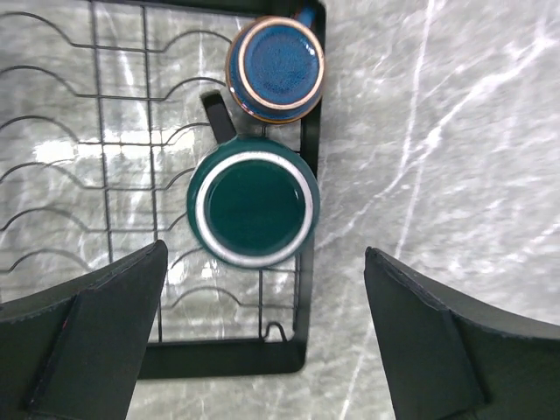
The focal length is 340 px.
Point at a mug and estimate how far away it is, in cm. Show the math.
Location: (254, 200)
Opposite edges: (198, 240), (275, 142)
Apparent size = √((275 − 198)² + (240 − 142)²) = 125 px
Actual size ≈ 7.4 cm
Distance from the camera = focal length × actual size / apparent size = 340 × 7.4 / 125 = 20.1 cm
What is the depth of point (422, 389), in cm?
8.9
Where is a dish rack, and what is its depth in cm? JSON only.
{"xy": [98, 161], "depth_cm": 29.0}
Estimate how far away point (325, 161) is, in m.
0.321
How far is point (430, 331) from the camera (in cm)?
8.4
